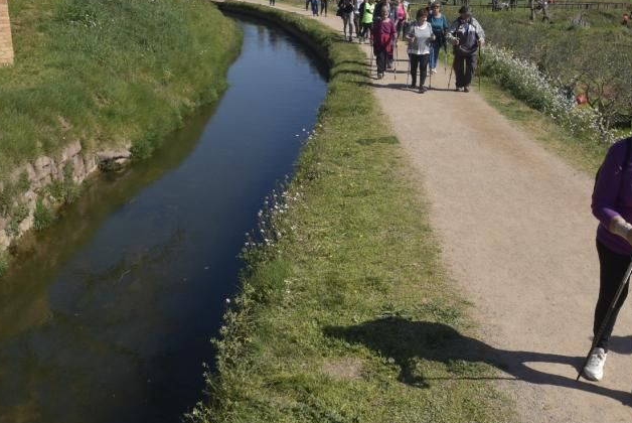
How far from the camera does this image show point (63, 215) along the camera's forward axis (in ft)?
32.6

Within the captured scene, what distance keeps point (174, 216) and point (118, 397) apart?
173 inches

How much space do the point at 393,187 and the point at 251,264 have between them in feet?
8.16

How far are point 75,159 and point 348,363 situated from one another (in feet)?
24.1

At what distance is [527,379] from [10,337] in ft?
16.2

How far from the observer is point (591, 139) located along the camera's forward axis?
11.5 meters

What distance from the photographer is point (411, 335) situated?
527 cm

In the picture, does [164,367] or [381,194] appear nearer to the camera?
[164,367]

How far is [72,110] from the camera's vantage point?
1130cm

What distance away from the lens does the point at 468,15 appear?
13707 mm

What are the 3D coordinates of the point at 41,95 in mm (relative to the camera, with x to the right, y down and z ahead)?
(-4293, -1819, 10965)

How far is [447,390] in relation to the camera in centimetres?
462

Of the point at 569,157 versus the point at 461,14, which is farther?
the point at 461,14

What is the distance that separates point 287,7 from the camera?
39.8 metres

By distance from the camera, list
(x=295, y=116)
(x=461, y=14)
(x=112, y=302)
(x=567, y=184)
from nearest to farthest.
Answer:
(x=112, y=302)
(x=567, y=184)
(x=461, y=14)
(x=295, y=116)

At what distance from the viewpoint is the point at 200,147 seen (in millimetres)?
13868

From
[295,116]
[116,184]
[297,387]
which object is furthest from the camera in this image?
[295,116]

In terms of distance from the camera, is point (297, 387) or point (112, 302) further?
point (112, 302)

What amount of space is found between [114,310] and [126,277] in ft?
2.62

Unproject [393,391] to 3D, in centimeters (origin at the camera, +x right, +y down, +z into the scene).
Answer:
(51, 118, 462)

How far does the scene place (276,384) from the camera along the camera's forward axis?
15.8ft

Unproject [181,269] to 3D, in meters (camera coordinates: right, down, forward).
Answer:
(-1.59, 0.68, 8.28)

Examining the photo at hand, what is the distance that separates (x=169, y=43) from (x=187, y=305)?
12.8 metres
